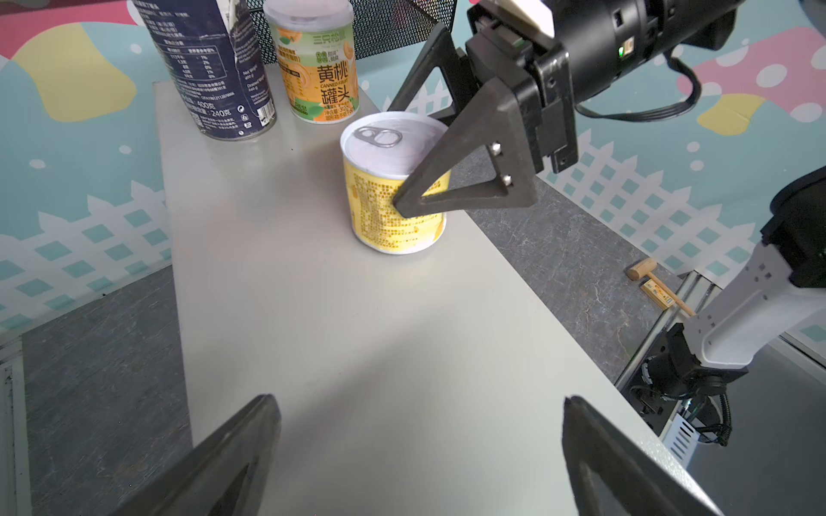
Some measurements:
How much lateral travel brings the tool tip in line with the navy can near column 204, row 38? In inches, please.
Left 6.1 inches.
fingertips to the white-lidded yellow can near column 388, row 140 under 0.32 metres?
Yes.
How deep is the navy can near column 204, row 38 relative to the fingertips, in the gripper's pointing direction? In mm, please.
198 millimetres.
